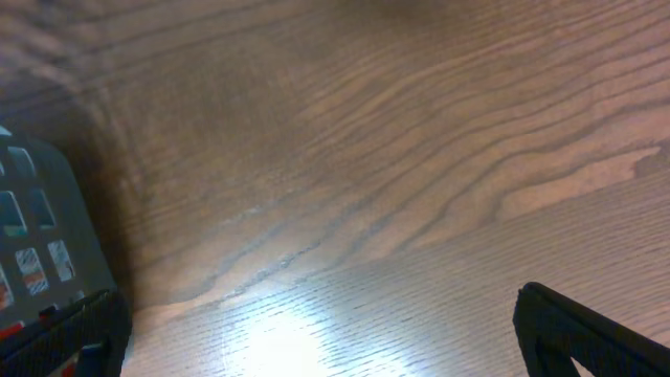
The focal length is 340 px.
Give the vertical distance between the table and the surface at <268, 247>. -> around 0.000 m
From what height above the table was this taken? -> around 0.254 m
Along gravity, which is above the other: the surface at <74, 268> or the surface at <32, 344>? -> the surface at <32, 344>
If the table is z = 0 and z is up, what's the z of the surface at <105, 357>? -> around 0.177 m
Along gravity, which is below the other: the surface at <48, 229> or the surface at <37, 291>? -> the surface at <48, 229>
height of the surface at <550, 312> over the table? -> around 0.178 m
